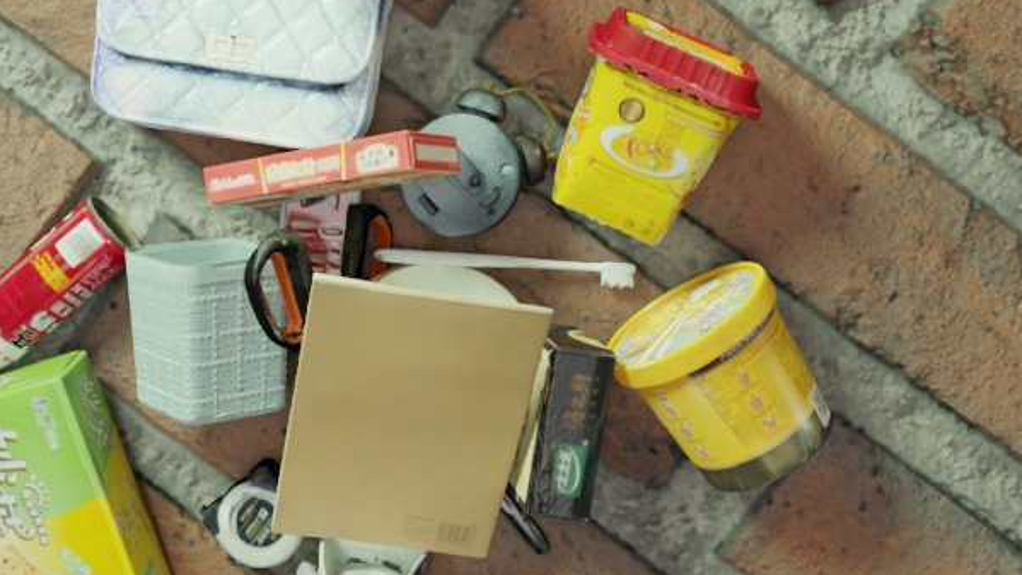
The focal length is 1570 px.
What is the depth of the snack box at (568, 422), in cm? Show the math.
Edges: (580, 332), (544, 515)
Physical size ≈ 12.4 cm
Apparent size = √((580 - 544)² + (515 - 332)²) = 187 px
Distance = focal length · physical size / apparent size = 1570 · 12.4 / 187 = 104.1 cm
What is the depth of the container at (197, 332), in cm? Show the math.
Edges: (206, 239), (206, 425)
Physical size ≈ 12.6 cm
Apparent size = 425 - 239 = 186 px
Distance = focal length · physical size / apparent size = 1570 · 12.6 / 186 = 106.4 cm
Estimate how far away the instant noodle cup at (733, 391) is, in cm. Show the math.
Edges: (672, 288), (769, 483)
Physical size ≈ 14.4 cm
Apparent size = √((769 - 672)² + (483 - 288)²) = 218 px
Distance = focal length · physical size / apparent size = 1570 · 14.4 / 218 = 103.7 cm
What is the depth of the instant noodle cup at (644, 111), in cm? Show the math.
Edges: (689, 34), (605, 225)
Physical size ≈ 13.6 cm
Apparent size = √((689 - 605)² + (225 - 34)²) = 209 px
Distance = focal length · physical size / apparent size = 1570 · 13.6 / 209 = 102.2 cm
